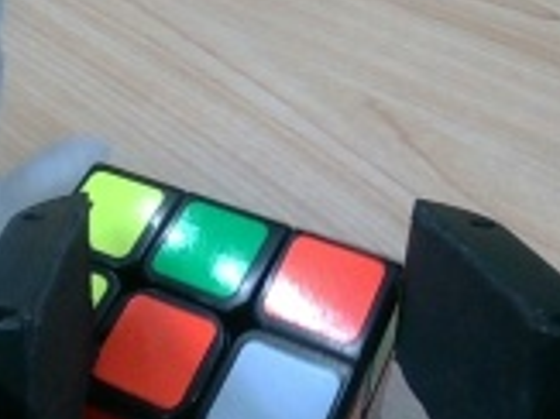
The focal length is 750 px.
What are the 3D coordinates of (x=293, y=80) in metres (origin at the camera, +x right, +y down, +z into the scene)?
(0.003, -0.037, 0.216)

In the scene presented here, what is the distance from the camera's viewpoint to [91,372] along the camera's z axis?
95 mm

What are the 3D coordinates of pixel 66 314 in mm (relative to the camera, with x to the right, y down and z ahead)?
(-24, 12, 80)

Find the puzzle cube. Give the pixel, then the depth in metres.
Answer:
[214,382], 0.094 metres

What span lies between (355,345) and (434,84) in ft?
0.428

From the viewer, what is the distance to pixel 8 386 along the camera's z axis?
67mm

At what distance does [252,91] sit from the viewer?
0.703 feet

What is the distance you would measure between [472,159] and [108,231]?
0.372 feet

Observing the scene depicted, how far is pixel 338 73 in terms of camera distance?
0.217 meters

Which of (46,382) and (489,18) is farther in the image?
(489,18)

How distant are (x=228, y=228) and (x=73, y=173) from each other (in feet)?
0.110

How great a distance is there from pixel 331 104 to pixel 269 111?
0.017 metres

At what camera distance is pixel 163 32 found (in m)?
0.231

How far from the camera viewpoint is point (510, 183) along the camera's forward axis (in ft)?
0.626

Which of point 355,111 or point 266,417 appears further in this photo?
point 355,111

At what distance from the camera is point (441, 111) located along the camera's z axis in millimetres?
206

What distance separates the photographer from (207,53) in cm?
22.4

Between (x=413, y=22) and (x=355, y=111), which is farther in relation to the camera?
(x=413, y=22)
